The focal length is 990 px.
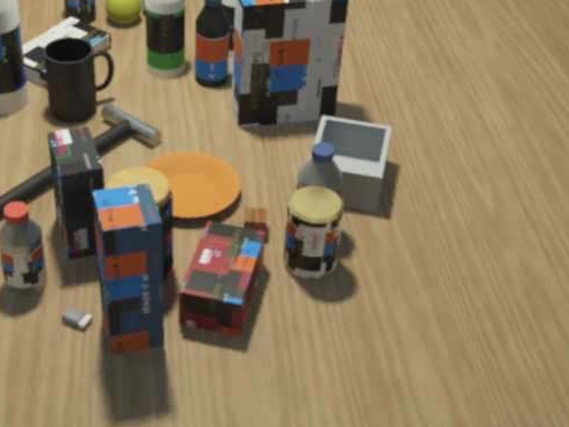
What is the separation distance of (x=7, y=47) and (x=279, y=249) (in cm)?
53.9

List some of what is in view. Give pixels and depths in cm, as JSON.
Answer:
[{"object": "box", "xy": [76, 188], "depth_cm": 127.7}, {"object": "cube", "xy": [255, 219], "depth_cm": 139.5}, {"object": "bottle", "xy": [212, 43], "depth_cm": 163.2}]

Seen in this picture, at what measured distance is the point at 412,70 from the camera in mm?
1771

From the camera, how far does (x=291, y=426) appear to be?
1.170 m

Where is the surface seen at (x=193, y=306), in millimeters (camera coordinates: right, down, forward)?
(-115, 118, 1251)

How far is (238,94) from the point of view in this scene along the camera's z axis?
62.16 inches

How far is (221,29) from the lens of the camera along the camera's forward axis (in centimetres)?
162.0

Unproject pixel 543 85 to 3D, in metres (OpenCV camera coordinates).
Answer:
(0.454, -0.225, 1.761)

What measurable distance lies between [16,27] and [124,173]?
0.403 m

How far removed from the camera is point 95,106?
1609 millimetres

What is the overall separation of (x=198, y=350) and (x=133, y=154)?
41.2 centimetres

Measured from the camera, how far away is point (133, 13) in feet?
5.916

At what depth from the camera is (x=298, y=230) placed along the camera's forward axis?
4.278 ft

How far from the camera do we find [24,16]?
1.831 metres
